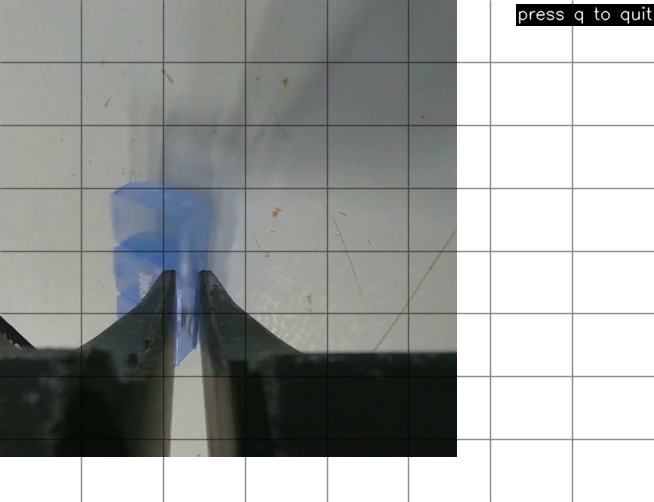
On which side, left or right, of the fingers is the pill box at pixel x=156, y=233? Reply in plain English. Left, as far as I can tell.
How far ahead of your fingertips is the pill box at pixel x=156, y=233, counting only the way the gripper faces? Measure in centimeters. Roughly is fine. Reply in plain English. 2cm in the pointing direction.
